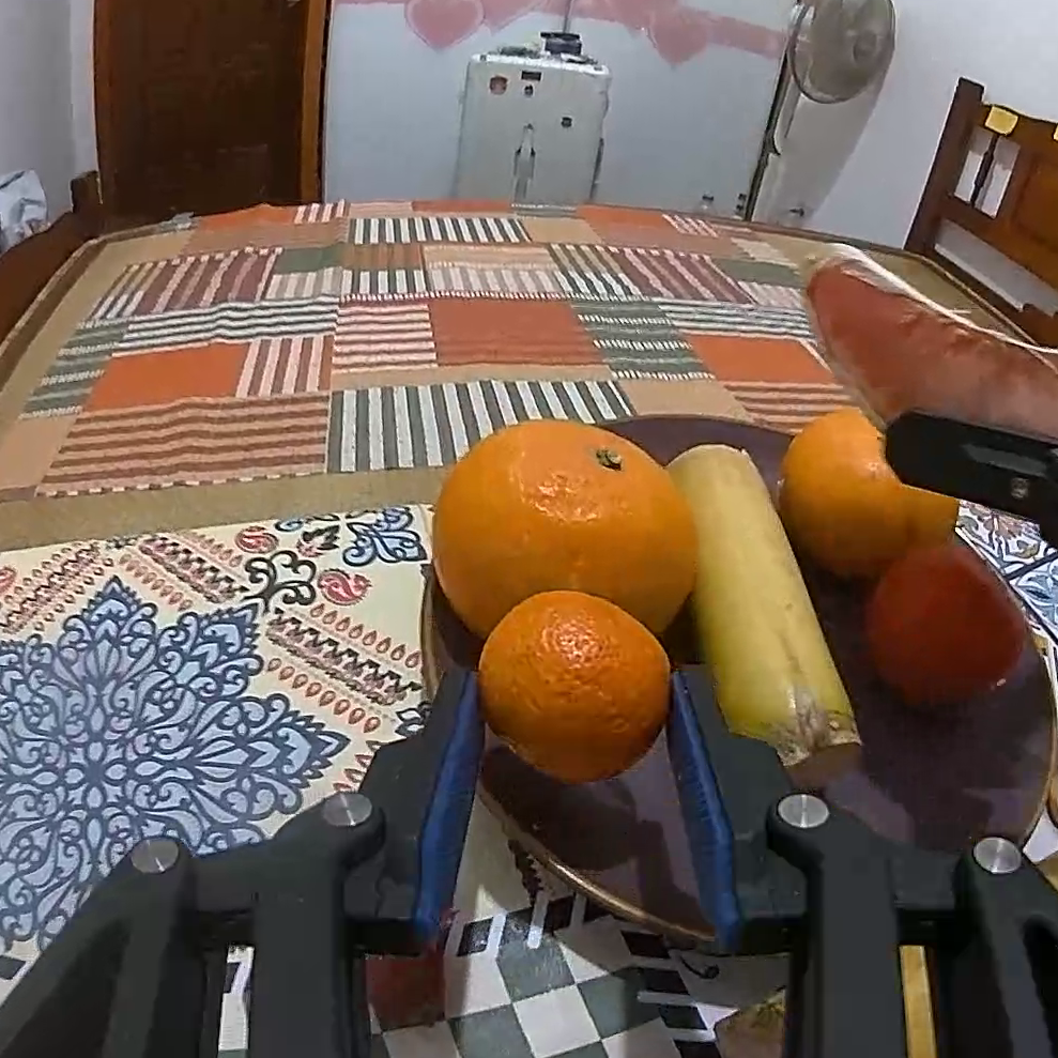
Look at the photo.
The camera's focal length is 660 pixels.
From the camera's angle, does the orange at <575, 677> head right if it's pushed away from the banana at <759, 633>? no
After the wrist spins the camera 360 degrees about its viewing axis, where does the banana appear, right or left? right
